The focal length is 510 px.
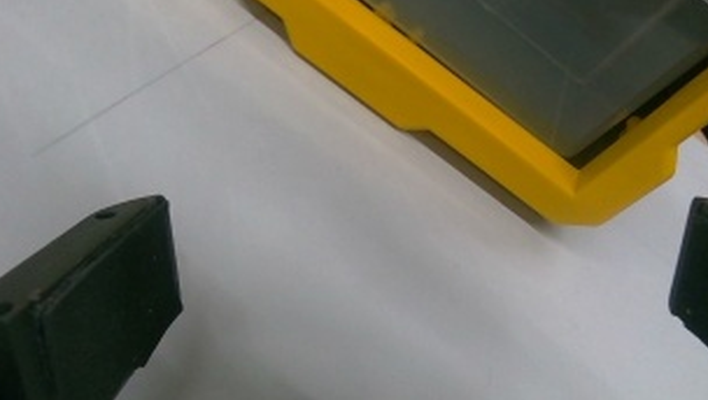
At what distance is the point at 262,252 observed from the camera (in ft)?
0.451

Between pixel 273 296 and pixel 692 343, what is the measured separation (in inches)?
6.92

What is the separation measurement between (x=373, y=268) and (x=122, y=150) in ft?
0.250

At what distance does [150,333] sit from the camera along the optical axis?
0.083 m

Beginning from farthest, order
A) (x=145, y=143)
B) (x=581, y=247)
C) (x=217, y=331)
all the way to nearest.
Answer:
(x=581, y=247) → (x=145, y=143) → (x=217, y=331)

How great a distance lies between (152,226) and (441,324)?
9.5cm

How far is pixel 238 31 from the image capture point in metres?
0.181

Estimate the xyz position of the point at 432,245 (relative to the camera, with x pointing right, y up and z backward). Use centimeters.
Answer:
(2.6, -1.5, -16.5)

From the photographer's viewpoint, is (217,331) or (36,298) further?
(217,331)

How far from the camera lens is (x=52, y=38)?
149 millimetres

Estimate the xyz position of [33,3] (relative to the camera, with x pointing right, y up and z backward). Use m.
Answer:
(-0.094, 0.058, -0.153)

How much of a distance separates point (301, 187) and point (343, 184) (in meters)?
0.015

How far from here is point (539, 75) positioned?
0.537 ft

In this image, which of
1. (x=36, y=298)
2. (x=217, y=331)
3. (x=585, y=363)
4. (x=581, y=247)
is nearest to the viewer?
(x=36, y=298)

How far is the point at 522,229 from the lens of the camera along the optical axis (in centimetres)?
18.9

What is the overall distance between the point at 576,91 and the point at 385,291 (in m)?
0.090

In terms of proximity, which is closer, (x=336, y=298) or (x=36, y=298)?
(x=36, y=298)

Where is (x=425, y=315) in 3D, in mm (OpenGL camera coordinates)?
(21, -34, -148)

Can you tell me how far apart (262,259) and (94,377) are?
68mm

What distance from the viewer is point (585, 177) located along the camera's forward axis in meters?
0.170

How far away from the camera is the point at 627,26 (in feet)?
0.469

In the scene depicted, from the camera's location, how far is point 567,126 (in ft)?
0.558
